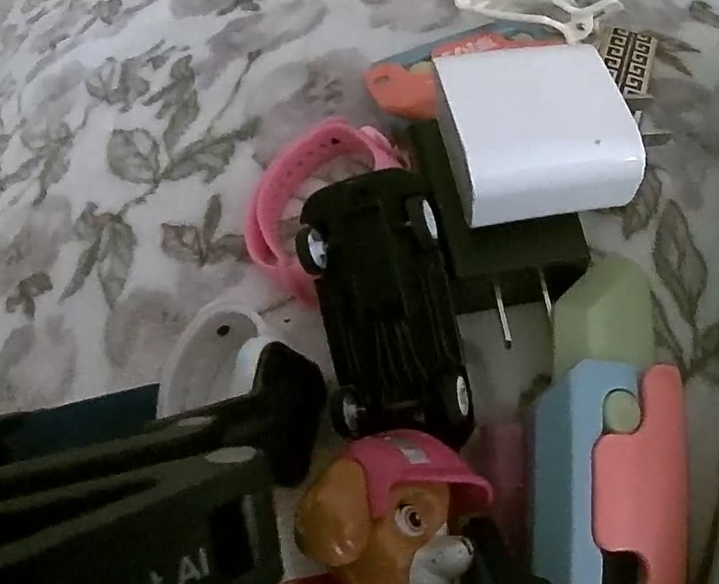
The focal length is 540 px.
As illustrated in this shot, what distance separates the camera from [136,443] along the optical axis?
3.01 inches

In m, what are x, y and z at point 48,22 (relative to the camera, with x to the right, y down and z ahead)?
(-0.285, -0.269, 0.397)

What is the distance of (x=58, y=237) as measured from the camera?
23.1cm

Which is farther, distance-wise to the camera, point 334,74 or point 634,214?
point 334,74

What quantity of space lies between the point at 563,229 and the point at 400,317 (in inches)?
1.87

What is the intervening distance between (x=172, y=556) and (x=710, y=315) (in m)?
0.148

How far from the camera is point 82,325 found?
0.200 meters

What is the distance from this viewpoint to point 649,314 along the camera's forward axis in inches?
4.93

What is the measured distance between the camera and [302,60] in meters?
0.227

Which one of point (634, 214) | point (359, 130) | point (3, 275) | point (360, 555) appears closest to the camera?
point (360, 555)

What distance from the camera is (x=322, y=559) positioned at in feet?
0.311

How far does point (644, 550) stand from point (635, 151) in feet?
0.285

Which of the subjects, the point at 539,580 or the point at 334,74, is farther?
the point at 334,74

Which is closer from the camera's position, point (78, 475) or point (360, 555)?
point (78, 475)

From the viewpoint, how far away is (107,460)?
7.0 centimetres

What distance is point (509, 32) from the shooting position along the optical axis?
0.170m

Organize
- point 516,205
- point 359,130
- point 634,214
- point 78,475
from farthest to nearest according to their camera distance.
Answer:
point 359,130
point 634,214
point 516,205
point 78,475

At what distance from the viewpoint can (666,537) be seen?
9.4 centimetres

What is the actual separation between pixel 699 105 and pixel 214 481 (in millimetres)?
198

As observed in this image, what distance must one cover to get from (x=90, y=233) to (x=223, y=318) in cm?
10.5

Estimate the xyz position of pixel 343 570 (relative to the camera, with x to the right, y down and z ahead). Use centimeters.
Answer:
(-0.3, 5.4, 9.5)

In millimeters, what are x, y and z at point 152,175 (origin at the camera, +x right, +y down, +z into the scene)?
(-91, -55, 224)
